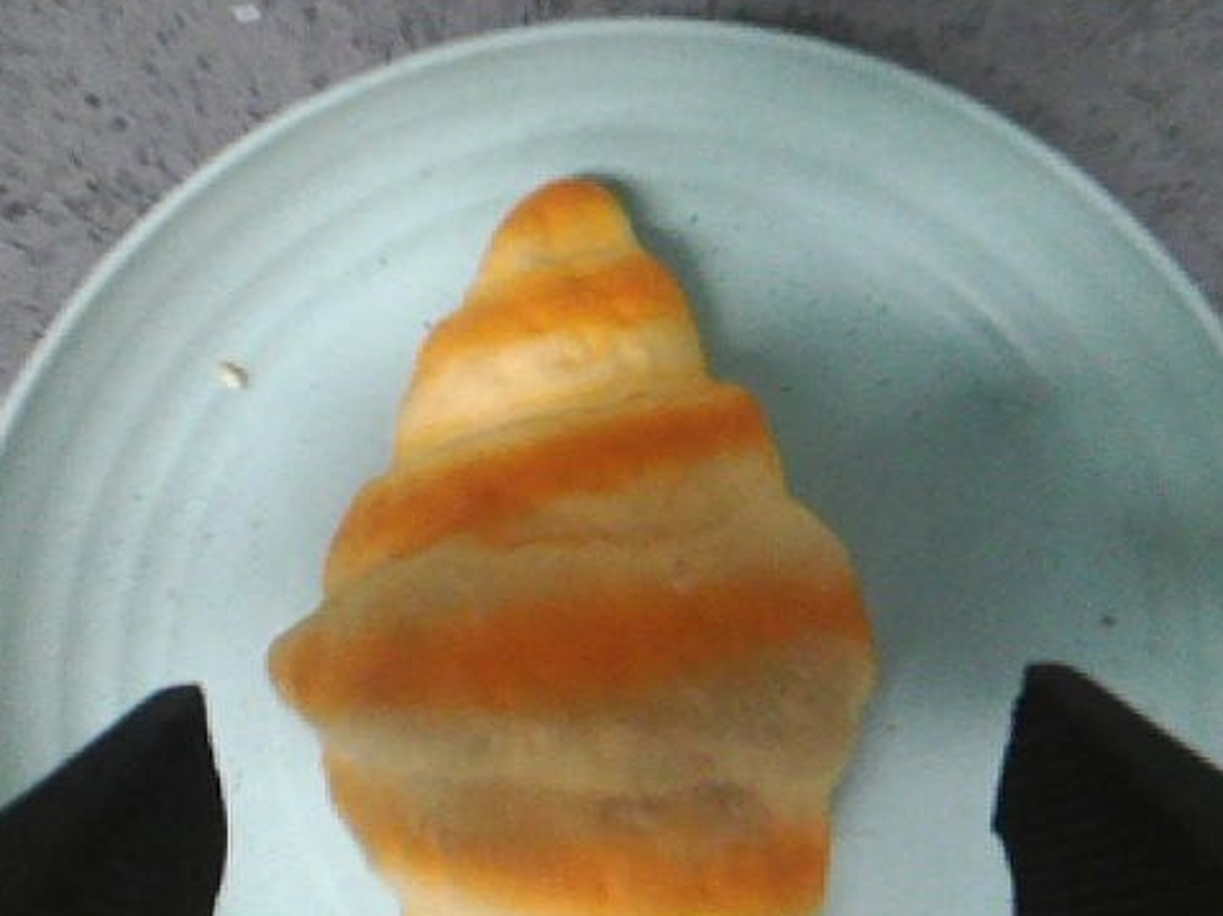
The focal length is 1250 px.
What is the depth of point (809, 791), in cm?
17.1
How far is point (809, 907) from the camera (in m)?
0.169
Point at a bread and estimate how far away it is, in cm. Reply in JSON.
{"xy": [579, 661], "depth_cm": 15.9}
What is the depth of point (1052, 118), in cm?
22.3
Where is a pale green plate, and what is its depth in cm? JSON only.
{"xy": [1027, 326], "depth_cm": 20.7}
